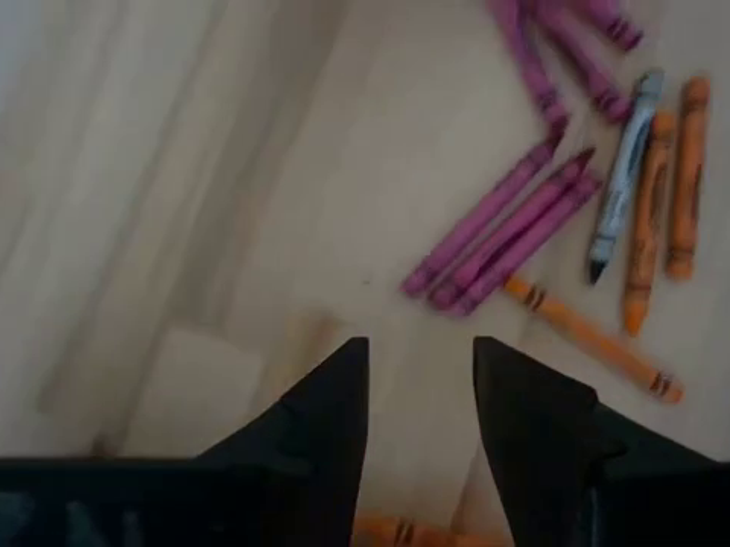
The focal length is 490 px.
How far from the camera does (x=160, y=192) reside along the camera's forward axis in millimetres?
204

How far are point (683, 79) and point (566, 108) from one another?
0.054m

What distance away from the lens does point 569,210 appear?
193 mm

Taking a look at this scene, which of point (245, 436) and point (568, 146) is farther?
point (568, 146)

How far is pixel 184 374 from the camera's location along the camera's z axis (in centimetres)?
20.0

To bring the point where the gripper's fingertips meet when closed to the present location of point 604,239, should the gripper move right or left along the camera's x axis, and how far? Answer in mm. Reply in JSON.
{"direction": "right", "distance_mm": 81}

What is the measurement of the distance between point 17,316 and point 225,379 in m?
0.088

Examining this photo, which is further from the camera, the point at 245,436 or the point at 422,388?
the point at 422,388

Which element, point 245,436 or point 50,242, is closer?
point 245,436

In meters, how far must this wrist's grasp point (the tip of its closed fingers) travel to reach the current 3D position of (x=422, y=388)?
0.093

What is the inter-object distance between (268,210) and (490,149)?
0.094m

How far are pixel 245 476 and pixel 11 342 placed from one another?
0.215 metres

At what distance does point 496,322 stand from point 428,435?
0.053m

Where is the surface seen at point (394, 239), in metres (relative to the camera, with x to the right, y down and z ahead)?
(0.012, -0.014, 0.200)

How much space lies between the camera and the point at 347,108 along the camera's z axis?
20.3 cm

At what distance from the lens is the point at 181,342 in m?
0.201

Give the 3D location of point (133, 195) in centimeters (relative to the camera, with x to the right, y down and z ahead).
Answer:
(-9.4, -3.2, 20.4)

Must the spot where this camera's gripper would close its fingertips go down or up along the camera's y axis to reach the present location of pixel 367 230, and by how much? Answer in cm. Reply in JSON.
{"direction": "up", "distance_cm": 3.8}

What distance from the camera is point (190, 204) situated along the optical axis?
203mm

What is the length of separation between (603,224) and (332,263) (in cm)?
11.0

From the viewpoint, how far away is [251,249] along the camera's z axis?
202 mm

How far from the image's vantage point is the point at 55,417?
0.200m

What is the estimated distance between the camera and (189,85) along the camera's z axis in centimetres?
20.5

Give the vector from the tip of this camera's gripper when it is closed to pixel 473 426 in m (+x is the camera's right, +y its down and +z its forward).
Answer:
(0.029, 0.042, 0.087)

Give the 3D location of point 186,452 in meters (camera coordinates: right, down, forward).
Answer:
(-0.071, 0.071, 0.198)
